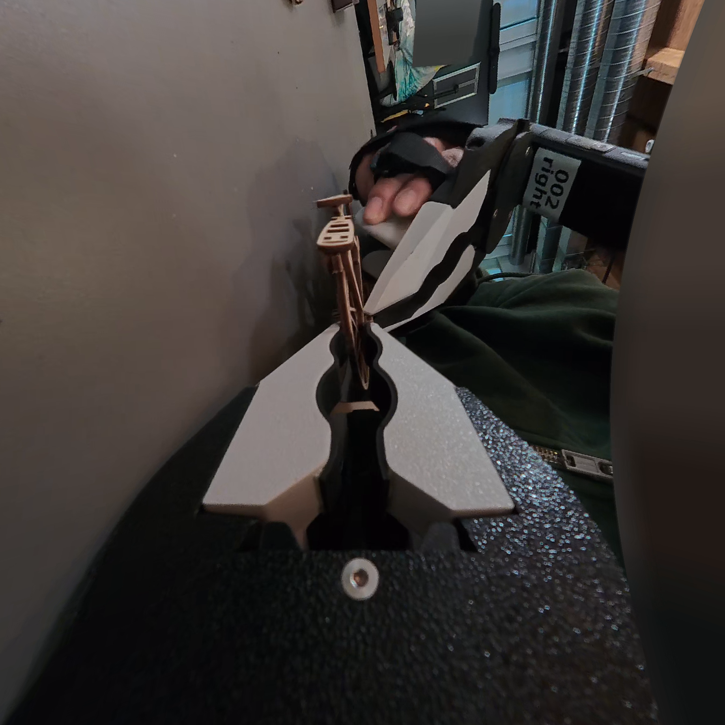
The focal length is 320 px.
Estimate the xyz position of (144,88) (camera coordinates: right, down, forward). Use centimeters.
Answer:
(-5.6, -7.0, 7.9)

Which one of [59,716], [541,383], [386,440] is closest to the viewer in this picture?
[59,716]

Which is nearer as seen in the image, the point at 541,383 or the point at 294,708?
the point at 294,708

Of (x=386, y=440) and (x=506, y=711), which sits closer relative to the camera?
(x=506, y=711)

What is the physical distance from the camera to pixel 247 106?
0.128 m

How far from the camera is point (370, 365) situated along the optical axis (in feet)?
0.425

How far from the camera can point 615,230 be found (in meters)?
0.186

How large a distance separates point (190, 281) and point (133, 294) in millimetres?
20

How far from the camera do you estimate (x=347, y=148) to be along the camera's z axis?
0.313m

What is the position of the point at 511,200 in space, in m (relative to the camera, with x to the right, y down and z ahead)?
(0.097, -0.108, 0.211)

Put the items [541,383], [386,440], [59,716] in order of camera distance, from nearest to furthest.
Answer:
1. [59,716]
2. [386,440]
3. [541,383]

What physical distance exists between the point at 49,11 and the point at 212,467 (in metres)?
0.095

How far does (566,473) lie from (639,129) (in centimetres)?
579.4

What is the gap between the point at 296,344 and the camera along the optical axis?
15.4 centimetres

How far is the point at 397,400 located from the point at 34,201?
0.282 ft

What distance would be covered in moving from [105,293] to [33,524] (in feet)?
0.141

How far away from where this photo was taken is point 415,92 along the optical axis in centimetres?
249.6

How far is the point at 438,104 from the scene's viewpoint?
227.9 cm

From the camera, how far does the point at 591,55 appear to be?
3.752m

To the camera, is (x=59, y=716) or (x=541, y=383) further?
(x=541, y=383)

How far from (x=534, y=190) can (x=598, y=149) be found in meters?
0.039

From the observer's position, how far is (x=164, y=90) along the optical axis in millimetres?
85

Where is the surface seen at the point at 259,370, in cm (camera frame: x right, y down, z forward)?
(-4.0, 0.3, 12.0)
